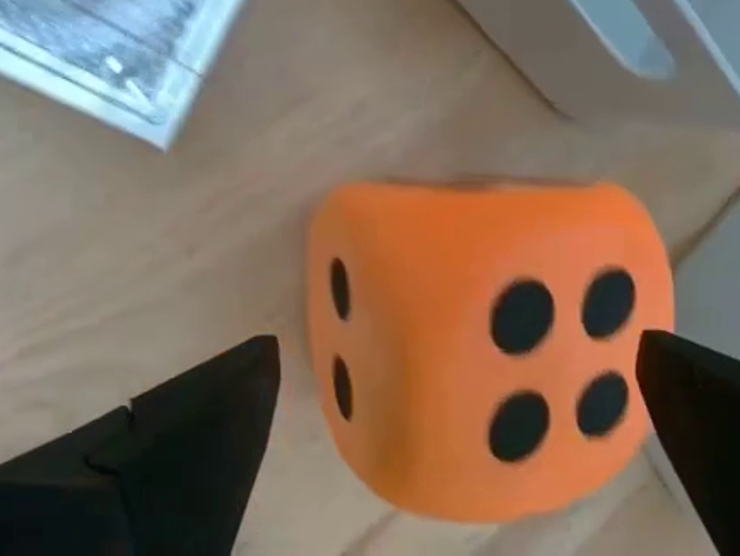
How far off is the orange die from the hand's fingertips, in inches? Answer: Distance is 0.3 in.
